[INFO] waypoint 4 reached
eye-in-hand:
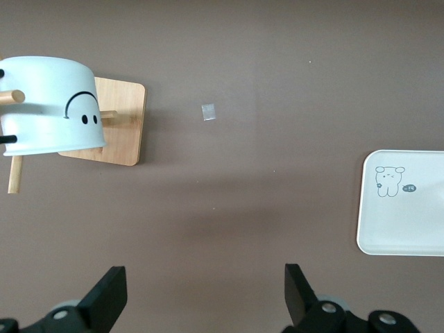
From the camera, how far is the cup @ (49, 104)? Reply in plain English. I'd estimate 9.7 in.
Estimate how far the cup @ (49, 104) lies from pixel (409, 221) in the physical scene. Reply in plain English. approx 25.6 in
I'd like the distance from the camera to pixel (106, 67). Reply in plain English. 20.4 in.
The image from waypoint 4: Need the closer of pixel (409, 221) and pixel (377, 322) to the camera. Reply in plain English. Pixel (377, 322) is closest.
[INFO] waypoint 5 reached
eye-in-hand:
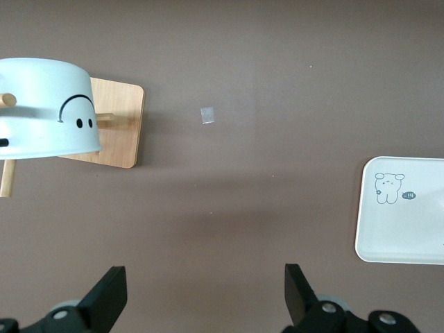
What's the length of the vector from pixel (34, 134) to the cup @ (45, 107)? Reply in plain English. roughly 1.1 in
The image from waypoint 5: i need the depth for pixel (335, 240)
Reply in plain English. Estimated at 21.9 in.
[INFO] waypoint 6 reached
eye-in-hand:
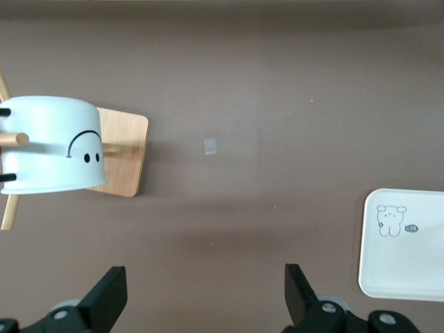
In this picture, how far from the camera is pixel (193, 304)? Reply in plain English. It's roughly 21.4 in from the lens.
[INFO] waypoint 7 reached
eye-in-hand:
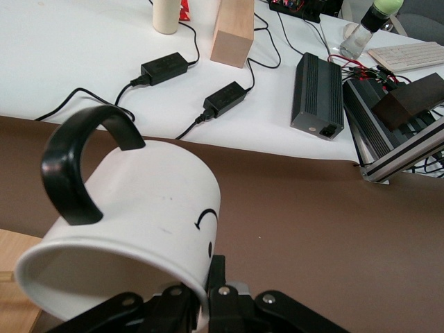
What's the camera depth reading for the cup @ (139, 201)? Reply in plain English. Around 4.6 in.
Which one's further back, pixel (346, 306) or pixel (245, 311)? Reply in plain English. pixel (346, 306)
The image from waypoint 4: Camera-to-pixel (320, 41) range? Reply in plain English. Approximately 20.1 in.
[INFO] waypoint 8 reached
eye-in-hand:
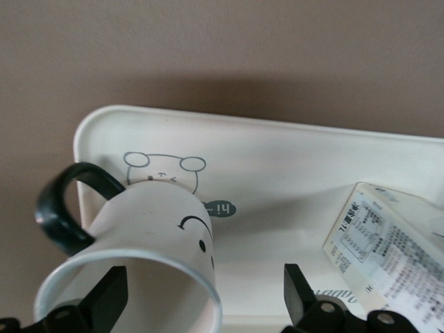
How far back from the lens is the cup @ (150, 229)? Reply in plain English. I'd say 5.8 in.
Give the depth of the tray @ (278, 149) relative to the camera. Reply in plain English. 8.1 in, roughly.
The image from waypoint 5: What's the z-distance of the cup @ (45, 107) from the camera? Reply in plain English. The depth is 9.5 in.
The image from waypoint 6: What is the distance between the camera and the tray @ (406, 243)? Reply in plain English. Its depth is about 21.2 in.
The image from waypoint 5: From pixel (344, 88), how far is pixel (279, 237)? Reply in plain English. Around 12.7 in.
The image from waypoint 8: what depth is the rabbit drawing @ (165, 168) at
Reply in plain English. Somewhere near 8.0 in.
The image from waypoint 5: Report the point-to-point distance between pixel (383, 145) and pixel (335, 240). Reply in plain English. About 8.4 in, straight-line.
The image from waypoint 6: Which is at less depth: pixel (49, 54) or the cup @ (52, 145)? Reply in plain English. The cup @ (52, 145), it seems.
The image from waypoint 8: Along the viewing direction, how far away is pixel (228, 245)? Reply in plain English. I'd say 9.4 in.
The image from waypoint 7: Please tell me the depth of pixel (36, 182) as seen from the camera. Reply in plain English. 17.7 in or so.
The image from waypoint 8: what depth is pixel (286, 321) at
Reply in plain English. It's 11.2 in away.
